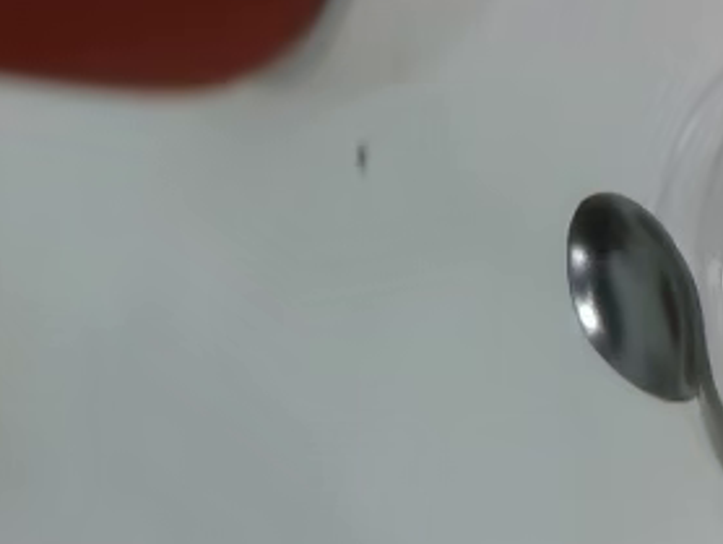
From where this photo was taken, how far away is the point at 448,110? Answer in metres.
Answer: 0.33 m.
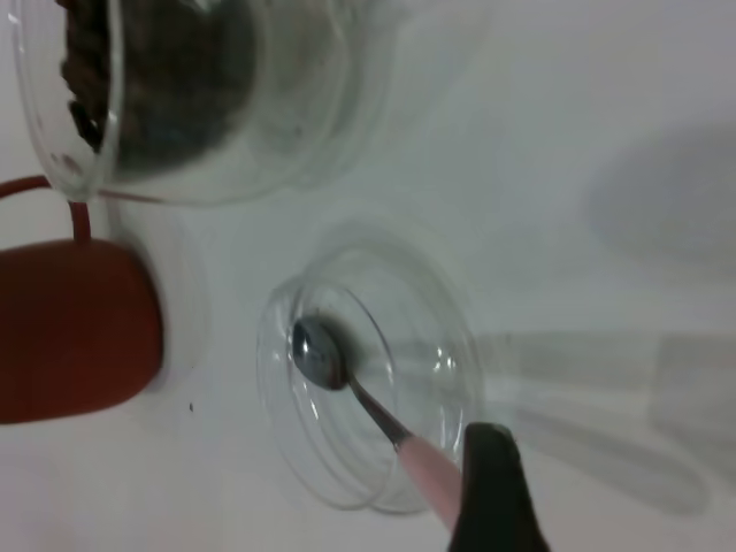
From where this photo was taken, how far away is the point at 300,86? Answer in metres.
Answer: 0.22 m.
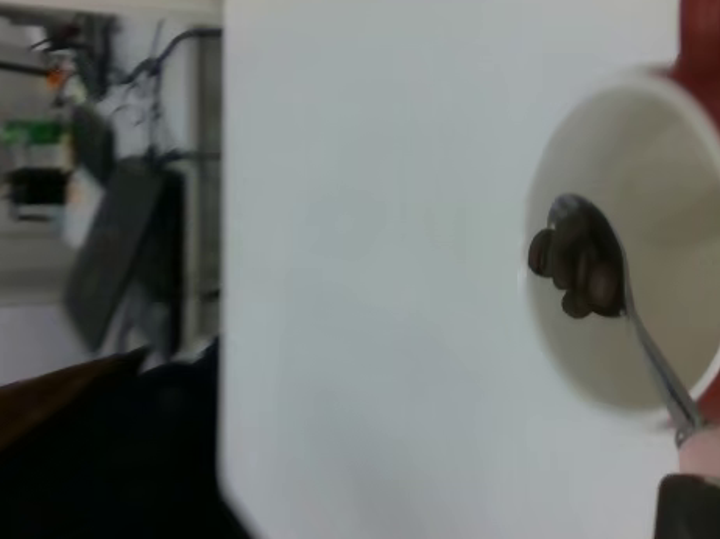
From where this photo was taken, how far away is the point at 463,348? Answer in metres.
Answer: 0.45 m.
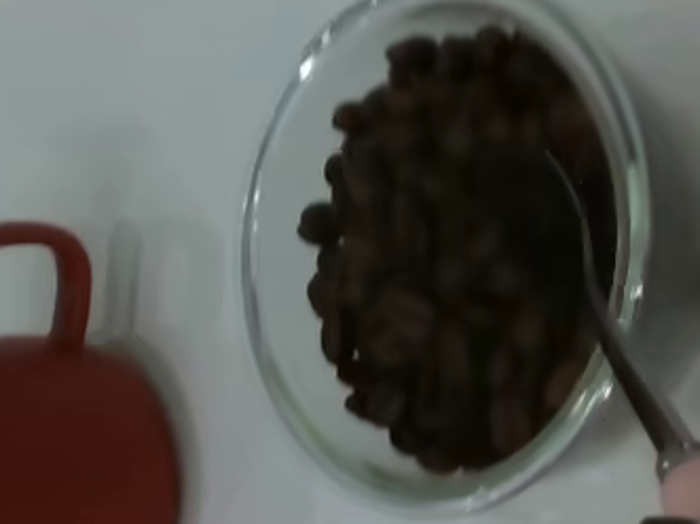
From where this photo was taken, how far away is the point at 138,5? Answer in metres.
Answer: 0.40 m.
